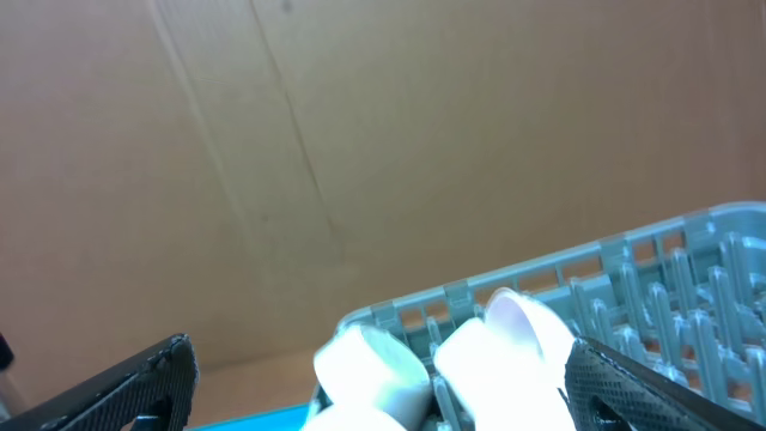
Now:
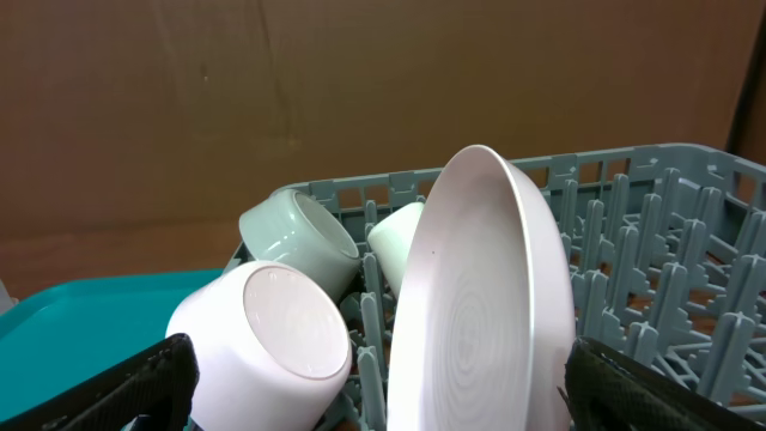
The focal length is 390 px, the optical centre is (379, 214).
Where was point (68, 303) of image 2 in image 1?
out of view
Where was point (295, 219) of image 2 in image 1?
[364, 355]
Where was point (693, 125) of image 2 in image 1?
[746, 178]
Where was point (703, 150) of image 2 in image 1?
[759, 210]
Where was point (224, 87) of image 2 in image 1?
[285, 232]
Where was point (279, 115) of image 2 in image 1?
[335, 246]
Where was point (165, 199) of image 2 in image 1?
[244, 338]
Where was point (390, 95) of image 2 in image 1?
[431, 210]
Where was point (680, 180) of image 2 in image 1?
[747, 243]
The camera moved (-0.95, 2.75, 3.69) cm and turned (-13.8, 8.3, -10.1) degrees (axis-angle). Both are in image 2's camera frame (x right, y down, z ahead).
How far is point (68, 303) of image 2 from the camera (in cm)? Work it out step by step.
In image 1: out of view, so can't triangulate
Depth by eye: about 45.8 cm
